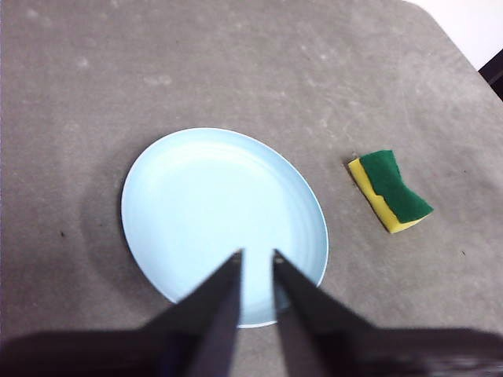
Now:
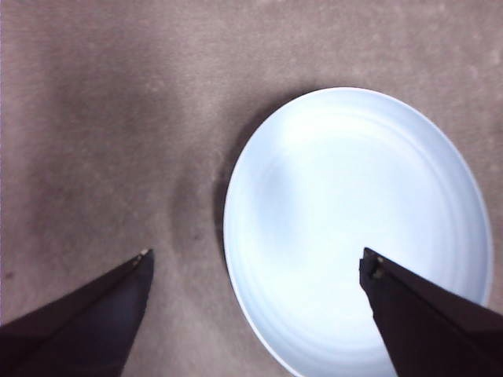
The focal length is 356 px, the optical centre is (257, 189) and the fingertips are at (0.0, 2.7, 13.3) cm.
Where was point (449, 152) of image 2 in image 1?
[297, 177]
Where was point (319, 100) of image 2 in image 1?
[195, 136]
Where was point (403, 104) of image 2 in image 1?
[262, 144]
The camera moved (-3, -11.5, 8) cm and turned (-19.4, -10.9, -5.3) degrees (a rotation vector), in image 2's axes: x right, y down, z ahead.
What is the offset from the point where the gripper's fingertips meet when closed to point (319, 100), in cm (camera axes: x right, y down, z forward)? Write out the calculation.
Same point in image 1: (195, 136)
Lens distortion: small
Corrected for the turn = (195, 136) rotated by (19.4, 10.9, 5.3) degrees = (272, -1)
Shift in y = -1 - 100 = -101 px
Pixels from centre = -1 - 189 = -190 px
Depth = (focal length * move down - pixels from centre * move ahead) / shift = (356 * (-11.5) - (-190) * 8) / (-101) = (-4094 - (-1520)) / (-101) = -2574 / (-101) = 25.5 cm
Right of the camera = (x - centre x) * depth / focal length = (319 - 257) * 25.5 / 356 = 4.4 cm
Down from the camera = (y - centre y) * depth / focal length = (100 - 189) * 25.5 / 356 = -6.4 cm
Offset = (right, down, depth) - fingertips = (4.4, -6.4, 25.5) - (0.0, 2.7, 13.3) = (4.4, -9.1, 12.2) cm
Would closing now pinch that exact spot? no
